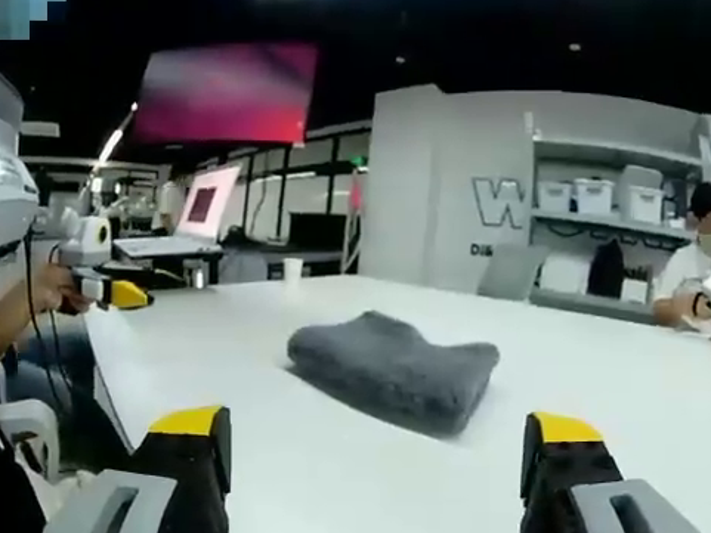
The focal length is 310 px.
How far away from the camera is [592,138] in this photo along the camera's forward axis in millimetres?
2050

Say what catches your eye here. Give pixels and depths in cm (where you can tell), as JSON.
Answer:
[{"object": "towel", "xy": [393, 365], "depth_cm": 32.9}, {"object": "white chair", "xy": [24, 421]}]

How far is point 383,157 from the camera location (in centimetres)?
303.8

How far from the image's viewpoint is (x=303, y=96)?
2.574ft

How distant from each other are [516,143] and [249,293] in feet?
8.903

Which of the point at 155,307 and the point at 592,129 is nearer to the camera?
the point at 155,307

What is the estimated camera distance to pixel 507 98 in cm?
249.3

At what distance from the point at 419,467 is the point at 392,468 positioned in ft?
0.077

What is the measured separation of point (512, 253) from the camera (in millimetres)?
1899

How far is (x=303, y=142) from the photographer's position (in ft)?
2.661

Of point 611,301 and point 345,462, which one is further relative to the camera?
point 611,301

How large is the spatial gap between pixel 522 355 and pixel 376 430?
0.371 metres

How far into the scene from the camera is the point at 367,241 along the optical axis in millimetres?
3157

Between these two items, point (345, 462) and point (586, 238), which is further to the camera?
point (586, 238)

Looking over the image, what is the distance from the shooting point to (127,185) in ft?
17.170

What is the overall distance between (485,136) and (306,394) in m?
3.001

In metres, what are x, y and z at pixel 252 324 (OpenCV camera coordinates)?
(-0.205, 0.113, 0.588)

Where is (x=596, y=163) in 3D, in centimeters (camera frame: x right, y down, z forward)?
(198.7, -88.1, 192.6)
